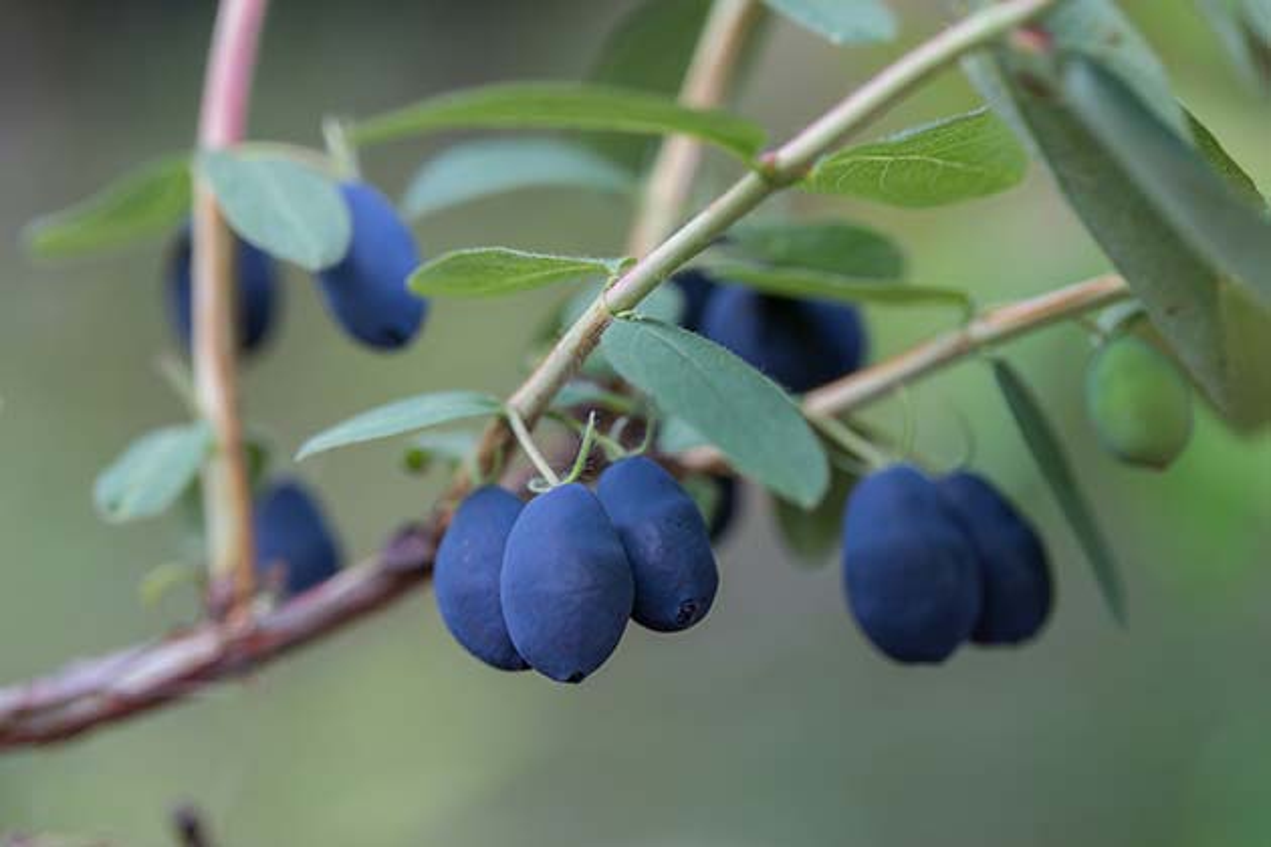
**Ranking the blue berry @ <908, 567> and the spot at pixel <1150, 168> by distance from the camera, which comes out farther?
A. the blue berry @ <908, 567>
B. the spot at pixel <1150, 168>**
A. the blue berry @ <908, 567>

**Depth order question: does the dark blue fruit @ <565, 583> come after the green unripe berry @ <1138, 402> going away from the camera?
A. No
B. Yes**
A. No

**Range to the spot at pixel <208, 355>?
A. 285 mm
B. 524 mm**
A. 285 mm

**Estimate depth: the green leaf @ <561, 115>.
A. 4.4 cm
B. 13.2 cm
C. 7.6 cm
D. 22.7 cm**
D. 22.7 cm

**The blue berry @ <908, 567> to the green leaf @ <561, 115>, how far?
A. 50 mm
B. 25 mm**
A. 50 mm

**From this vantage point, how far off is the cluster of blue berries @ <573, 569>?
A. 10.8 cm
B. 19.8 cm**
B. 19.8 cm

